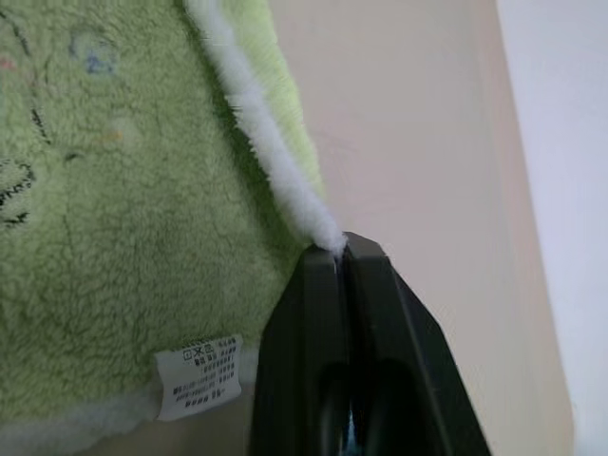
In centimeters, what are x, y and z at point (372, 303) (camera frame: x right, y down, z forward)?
(1.3, 1.4, 6.7)

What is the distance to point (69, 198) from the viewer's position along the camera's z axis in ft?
0.246

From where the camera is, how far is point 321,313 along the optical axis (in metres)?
0.064

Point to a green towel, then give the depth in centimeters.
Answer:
(276,161), 9.5 centimeters

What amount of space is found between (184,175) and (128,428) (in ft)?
0.189

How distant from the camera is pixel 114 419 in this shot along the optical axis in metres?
0.078

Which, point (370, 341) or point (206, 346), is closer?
point (370, 341)

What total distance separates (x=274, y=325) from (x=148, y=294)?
0.033 metres

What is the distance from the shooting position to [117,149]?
8.2cm

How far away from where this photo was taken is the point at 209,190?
94mm

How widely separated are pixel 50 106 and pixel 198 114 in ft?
0.102

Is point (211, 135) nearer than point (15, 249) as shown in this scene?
No

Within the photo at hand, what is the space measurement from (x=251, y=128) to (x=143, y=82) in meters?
0.027

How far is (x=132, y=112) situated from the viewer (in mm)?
85

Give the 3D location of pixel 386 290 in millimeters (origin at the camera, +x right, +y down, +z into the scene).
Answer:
(16, 12, 69)

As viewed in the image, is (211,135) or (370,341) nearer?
(370,341)

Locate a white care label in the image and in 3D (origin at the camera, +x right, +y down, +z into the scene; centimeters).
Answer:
(198, 376), at (-2.4, 3.6, 8.9)

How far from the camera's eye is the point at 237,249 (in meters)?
0.099

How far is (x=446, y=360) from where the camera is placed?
0.203 feet
